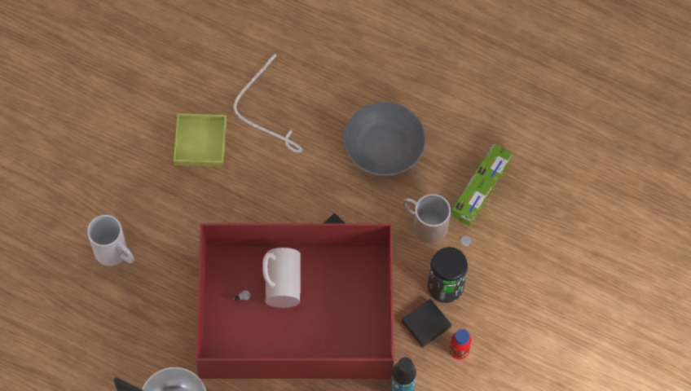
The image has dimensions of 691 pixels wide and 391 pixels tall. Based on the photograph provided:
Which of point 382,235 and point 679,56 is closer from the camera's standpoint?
point 382,235

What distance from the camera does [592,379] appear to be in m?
3.55

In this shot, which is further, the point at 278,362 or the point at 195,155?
the point at 195,155

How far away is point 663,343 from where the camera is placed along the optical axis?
3581mm

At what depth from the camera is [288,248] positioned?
11.750 feet

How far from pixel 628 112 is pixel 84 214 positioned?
1.22 metres

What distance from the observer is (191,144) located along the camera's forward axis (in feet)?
12.32

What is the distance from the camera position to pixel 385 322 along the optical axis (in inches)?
141.42

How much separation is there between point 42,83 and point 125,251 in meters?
0.50

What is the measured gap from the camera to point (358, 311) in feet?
11.81

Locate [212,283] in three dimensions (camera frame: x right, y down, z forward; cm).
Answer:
(-28.3, 18.6, 362.5)

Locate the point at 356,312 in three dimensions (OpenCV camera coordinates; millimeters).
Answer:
(23, 247, 3601)

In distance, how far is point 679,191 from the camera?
12.213 feet

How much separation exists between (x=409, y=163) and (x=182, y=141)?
50.4 cm

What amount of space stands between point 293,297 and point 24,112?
76.3 cm

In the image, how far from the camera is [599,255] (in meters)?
3.66

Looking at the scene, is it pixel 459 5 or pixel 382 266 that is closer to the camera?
pixel 382 266
